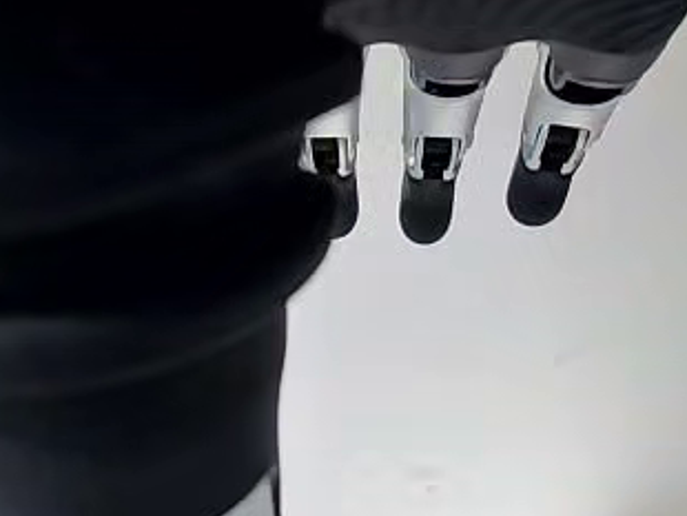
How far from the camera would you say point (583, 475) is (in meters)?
0.553

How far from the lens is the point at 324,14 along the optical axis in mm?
64

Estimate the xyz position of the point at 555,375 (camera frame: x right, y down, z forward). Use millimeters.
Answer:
(170, 95, 538)

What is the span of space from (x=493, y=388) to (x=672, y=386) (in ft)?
0.442

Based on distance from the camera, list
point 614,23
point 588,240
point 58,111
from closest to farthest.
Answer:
point 58,111, point 614,23, point 588,240

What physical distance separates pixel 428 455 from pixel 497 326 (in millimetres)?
133

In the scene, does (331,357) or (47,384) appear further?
(331,357)

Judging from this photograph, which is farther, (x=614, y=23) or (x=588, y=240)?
(x=588, y=240)

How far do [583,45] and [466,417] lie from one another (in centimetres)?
50.6

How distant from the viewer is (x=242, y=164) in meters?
0.065

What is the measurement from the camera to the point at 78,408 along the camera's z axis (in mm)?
64

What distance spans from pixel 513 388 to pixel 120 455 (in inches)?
20.25

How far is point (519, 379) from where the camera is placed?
0.544 metres

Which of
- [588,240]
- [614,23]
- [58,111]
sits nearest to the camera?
[58,111]

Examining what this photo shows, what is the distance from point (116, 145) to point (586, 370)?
530mm

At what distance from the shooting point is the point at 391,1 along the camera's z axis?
7.3 cm

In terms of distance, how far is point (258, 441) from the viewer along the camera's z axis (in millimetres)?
79

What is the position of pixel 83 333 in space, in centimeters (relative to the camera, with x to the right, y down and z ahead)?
(-2.4, 0.7, 6.0)

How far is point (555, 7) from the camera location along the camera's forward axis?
79 mm

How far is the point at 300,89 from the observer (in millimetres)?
64

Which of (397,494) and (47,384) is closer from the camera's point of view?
(47,384)

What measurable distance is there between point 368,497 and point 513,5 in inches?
22.62

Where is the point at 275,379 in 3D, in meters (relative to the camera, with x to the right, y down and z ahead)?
(-0.009, 0.015, 0.083)
